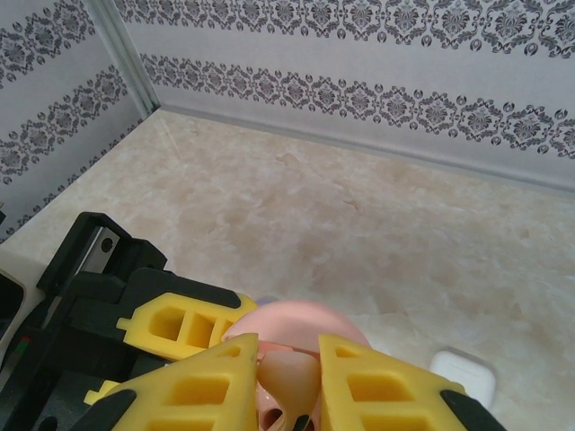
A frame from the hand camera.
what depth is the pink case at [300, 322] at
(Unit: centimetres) about 10.0 centimetres
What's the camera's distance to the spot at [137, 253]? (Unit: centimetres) about 15.6 centimetres
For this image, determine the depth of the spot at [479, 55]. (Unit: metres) about 0.443 metres
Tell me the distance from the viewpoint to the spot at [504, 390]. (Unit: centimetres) about 34.7 centimetres
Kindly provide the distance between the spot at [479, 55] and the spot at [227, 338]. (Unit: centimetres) about 49.1 centimetres
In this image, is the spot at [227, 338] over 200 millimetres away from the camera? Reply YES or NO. NO
